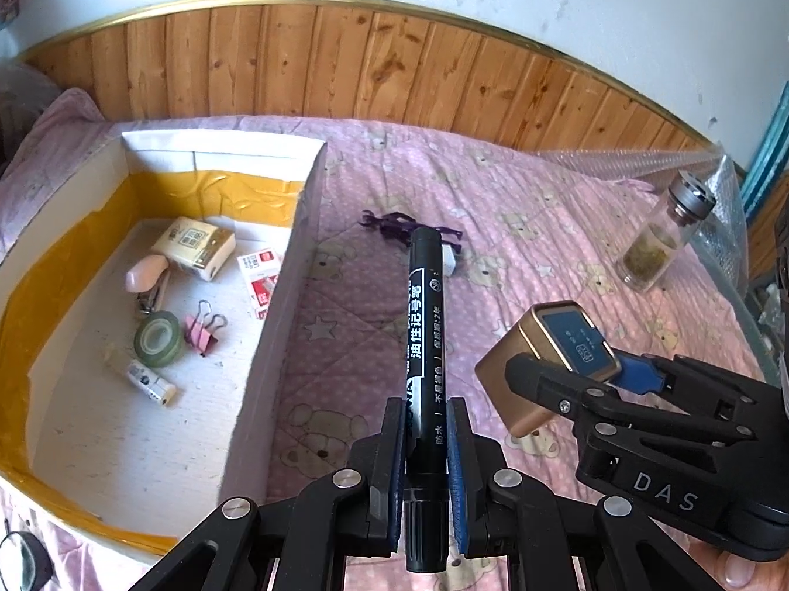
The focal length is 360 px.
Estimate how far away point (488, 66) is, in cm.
51.4
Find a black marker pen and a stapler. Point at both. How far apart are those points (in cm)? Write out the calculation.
Black marker pen: pixel (423, 325), depth ≈ 13.2 cm
Stapler: pixel (148, 278), depth ≈ 24.4 cm
Difference in the image plane ≈ 23.8 cm
Depth difference = 24.4 − 13.2 = 11.2 cm
Total distance = √(difference in the image plane² + depth difference²) = √(23.8² + 11.2²) = 26.3 cm
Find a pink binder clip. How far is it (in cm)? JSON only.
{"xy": [204, 330], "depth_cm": 25.1}
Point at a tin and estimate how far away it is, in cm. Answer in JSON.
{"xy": [507, 396], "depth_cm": 17.1}
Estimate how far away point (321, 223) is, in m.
0.384
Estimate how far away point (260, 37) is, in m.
0.415
